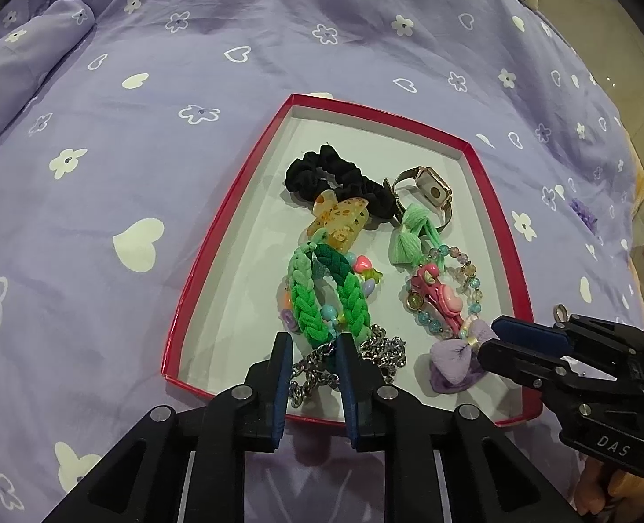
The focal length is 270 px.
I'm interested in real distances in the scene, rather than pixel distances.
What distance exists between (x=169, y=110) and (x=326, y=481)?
0.320 meters

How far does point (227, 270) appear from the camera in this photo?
0.156 m

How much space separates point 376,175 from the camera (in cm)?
23.3

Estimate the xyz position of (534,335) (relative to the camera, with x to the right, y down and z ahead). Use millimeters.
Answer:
(128, 42, 121)

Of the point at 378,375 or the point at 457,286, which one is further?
the point at 457,286

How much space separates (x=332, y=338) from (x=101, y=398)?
5.08 inches

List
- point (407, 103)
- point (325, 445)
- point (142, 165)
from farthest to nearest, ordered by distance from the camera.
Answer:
point (407, 103) → point (142, 165) → point (325, 445)

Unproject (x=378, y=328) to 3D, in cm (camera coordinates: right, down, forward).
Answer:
(3.2, 3.8, 14.8)

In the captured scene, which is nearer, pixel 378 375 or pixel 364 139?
pixel 378 375

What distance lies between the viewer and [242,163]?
19.9 centimetres

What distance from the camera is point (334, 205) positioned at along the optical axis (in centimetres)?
17.2

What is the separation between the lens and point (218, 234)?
0.149 meters

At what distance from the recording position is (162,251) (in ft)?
0.478

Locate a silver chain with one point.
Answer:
[383, 350]

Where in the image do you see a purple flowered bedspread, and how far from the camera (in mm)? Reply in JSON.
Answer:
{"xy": [150, 159], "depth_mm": 178}

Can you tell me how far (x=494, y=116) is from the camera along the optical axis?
374mm

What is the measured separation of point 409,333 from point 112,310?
176 mm

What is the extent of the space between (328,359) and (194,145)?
196 millimetres

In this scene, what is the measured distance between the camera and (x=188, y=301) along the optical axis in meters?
0.120

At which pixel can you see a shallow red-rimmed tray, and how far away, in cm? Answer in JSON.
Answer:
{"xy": [221, 230], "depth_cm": 15.1}
